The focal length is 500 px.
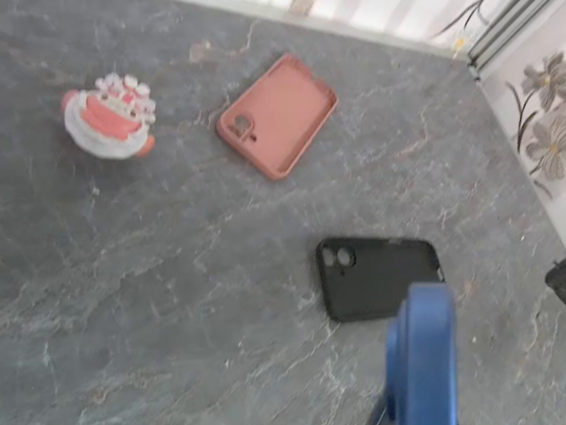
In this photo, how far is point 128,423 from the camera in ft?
1.129

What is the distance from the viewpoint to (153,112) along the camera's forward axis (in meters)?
0.459

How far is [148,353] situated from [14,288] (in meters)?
0.082

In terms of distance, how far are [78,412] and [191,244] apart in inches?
4.90

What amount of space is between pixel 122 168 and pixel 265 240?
0.386 ft

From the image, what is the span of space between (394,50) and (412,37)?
0.357 feet

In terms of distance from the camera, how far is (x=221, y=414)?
1.203 feet

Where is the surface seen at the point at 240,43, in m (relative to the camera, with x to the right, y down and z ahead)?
(-0.037, -0.165, 0.547)

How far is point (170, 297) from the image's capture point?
39.0 cm

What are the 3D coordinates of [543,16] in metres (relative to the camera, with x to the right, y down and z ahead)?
(0.436, -0.314, 0.750)

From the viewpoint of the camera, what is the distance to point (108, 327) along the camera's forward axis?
36.6cm

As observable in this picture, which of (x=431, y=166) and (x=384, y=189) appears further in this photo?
(x=431, y=166)

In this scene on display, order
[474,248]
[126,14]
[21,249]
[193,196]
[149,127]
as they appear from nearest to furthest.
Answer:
[21,249]
[149,127]
[193,196]
[126,14]
[474,248]

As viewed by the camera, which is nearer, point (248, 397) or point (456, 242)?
point (248, 397)

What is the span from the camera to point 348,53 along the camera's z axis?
633mm

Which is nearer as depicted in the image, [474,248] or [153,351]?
[153,351]

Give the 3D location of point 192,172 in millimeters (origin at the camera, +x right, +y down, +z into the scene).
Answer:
(-67, -32, 447)

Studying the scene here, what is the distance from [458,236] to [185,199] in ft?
1.028

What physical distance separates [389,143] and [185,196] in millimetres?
260

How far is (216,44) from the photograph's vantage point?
53.1cm

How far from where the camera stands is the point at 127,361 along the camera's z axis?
360mm

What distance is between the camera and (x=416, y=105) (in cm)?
65.6

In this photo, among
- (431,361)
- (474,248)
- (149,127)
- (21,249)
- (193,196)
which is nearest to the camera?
(431,361)
